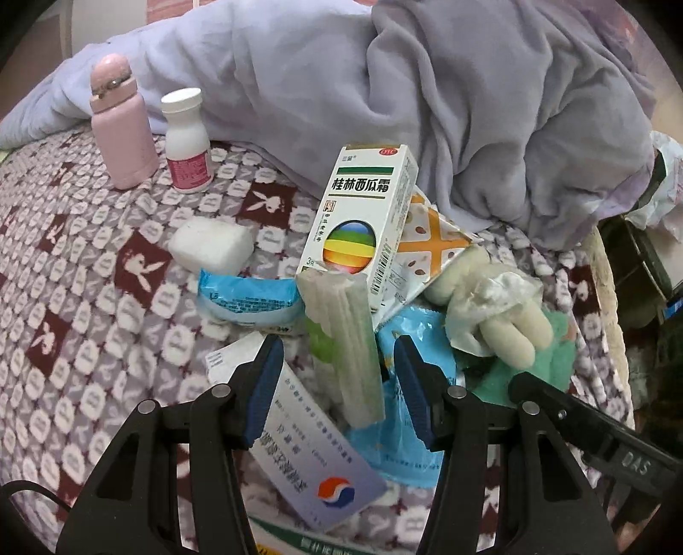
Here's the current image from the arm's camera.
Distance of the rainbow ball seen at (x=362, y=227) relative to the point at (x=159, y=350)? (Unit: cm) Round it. 16 cm
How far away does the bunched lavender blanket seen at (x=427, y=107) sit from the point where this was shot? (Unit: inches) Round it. 6 in
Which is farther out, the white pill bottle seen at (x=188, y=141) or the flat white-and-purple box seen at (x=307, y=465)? the white pill bottle
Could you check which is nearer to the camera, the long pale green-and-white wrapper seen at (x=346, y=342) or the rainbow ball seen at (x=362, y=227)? the long pale green-and-white wrapper
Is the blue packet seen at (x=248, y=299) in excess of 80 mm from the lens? yes
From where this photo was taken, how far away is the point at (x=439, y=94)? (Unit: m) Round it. 0.15 m
